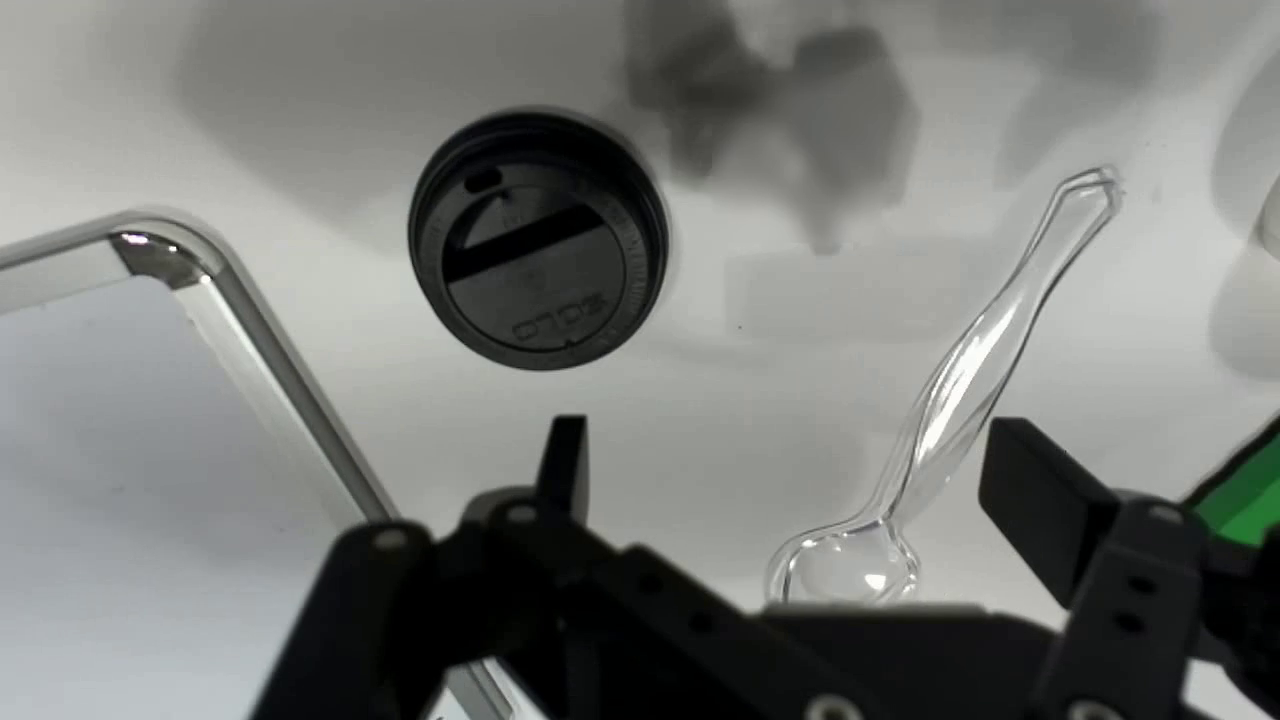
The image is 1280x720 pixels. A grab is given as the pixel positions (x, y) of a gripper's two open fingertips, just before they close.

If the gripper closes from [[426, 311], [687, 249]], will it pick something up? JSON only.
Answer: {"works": true}

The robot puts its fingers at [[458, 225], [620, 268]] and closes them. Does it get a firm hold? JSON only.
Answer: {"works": false, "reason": "too_narrow"}

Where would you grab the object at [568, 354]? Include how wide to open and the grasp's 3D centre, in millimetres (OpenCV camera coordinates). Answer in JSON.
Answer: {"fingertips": [[388, 216], [684, 275]], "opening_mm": 90, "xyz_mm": [-32, -35, 222]}

